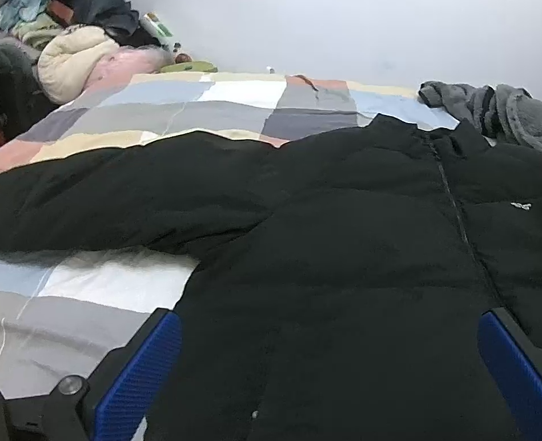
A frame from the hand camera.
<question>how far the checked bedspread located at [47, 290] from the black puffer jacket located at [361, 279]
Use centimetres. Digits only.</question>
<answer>36.0</answer>
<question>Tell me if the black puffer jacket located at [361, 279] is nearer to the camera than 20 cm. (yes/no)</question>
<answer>no</answer>
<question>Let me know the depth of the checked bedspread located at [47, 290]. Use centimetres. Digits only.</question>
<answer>35.5</answer>
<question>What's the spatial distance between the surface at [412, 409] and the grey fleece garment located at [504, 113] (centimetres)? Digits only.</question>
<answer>65.5</answer>
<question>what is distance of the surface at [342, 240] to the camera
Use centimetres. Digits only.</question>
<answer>35.3</answer>
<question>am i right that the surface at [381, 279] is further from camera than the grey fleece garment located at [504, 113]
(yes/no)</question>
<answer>no</answer>
